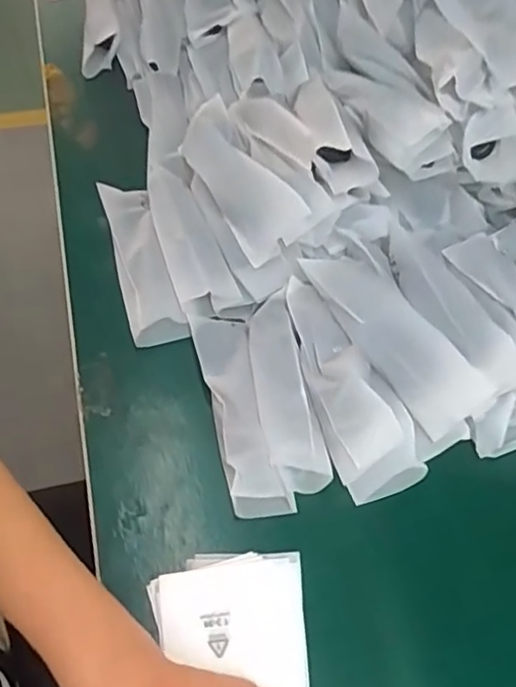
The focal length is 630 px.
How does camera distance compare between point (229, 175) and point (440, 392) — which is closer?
point (440, 392)

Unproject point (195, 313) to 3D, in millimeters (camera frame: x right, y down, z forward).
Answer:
(-47, -21, 471)

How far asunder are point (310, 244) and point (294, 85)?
0.531 feet

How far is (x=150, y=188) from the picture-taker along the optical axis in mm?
547

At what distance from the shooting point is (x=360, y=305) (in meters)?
0.459

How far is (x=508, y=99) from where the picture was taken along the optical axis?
46.7 cm

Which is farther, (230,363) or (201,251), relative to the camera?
(201,251)

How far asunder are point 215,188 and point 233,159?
0.026 metres

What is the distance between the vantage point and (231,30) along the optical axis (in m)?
0.620

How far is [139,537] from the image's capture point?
400 mm

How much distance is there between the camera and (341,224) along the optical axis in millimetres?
492

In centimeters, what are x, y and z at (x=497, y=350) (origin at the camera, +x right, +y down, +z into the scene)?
(16.2, 0.6, 43.6)

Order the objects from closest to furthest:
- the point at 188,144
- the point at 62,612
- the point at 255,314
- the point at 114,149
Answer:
1. the point at 62,612
2. the point at 255,314
3. the point at 188,144
4. the point at 114,149

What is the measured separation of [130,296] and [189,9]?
1.053ft

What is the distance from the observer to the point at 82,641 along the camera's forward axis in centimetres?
30.8

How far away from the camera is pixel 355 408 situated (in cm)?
41.1

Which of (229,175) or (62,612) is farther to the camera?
(229,175)

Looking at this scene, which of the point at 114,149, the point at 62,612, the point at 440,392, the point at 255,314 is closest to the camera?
the point at 62,612

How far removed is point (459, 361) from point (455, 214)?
5.90 inches

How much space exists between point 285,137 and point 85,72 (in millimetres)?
253

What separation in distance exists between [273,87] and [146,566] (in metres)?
0.410

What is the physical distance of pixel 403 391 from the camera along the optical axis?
0.441 metres

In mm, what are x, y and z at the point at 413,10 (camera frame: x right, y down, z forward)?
(121, -258, 537)
